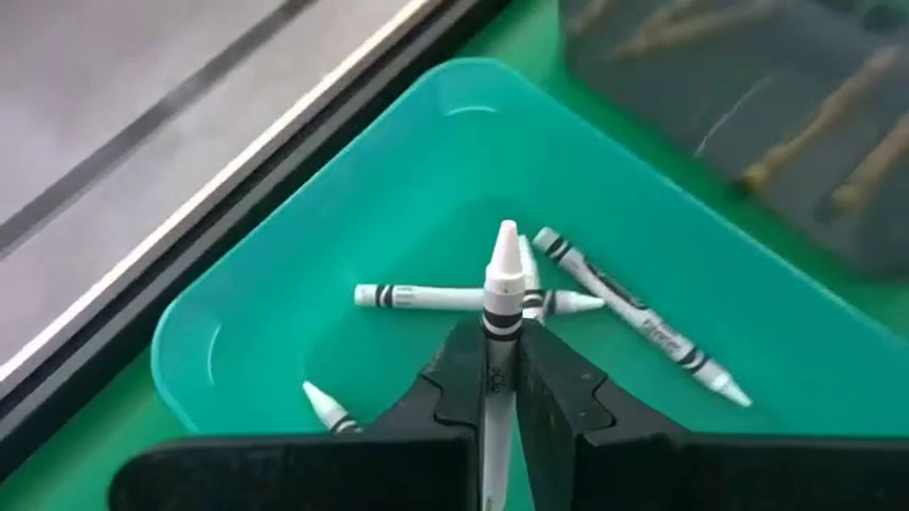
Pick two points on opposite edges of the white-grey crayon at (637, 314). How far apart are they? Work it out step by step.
Real size ≈ 9.3 cm
Edges: (539, 234), (749, 405)
Size in pixels = √((749 − 539)² + (405 − 234)²) = 271 px
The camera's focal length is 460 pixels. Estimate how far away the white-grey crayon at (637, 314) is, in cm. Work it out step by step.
Distance = focal length × real size / size in pixels = 460 × 9.3 / 271 = 15.8 cm
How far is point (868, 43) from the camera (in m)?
0.20
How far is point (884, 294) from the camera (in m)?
0.17
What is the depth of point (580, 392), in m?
0.07
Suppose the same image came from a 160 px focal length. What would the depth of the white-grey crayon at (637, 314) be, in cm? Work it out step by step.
Distance = focal length × real size / size in pixels = 160 × 9.3 / 271 = 5.5 cm
